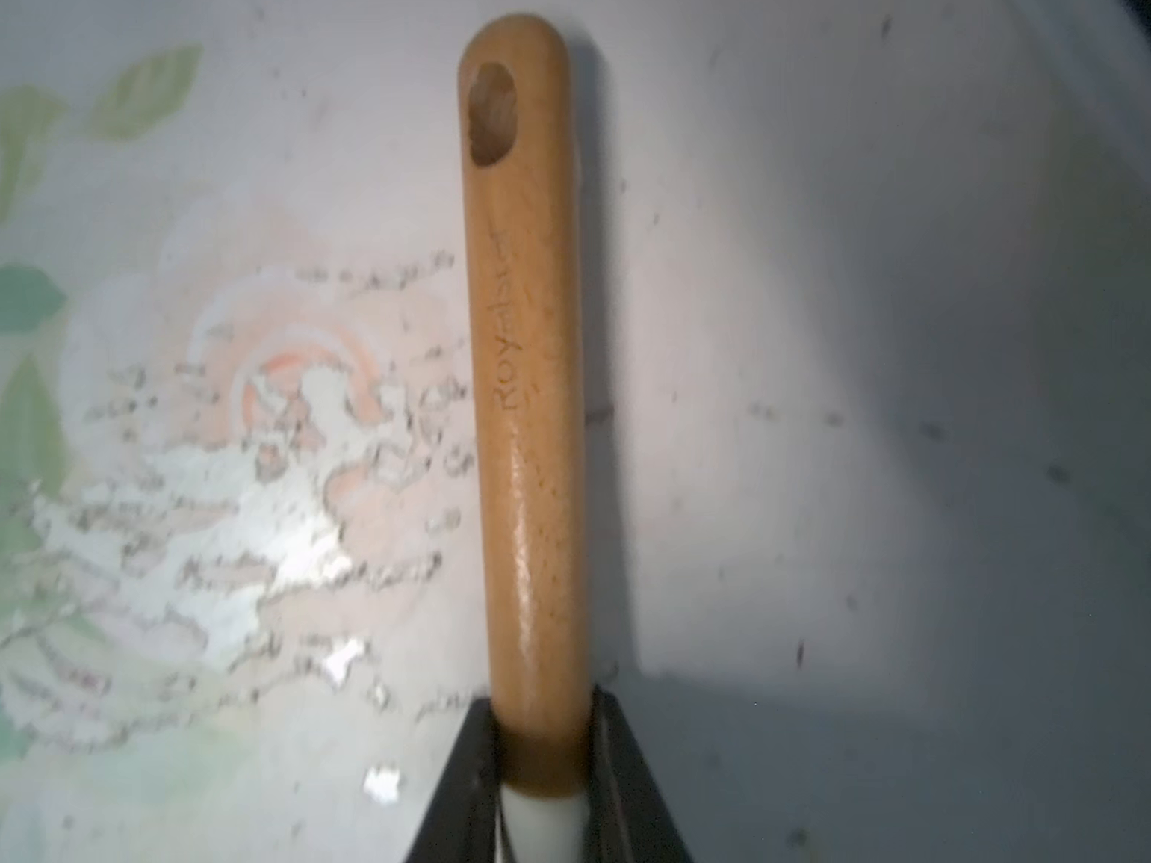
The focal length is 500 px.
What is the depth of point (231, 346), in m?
0.106
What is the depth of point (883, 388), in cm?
9.4
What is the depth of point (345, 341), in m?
0.104
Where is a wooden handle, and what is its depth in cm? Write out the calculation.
Location: (516, 99)
Endpoints: (475, 409), (582, 403)
Apparent size = √((582 - 475)² + (409 - 403)²) = 107 px
Real size ≈ 1.8 cm
Distance = focal length · real size / apparent size = 500 · 1.8 / 107 = 8.4 cm
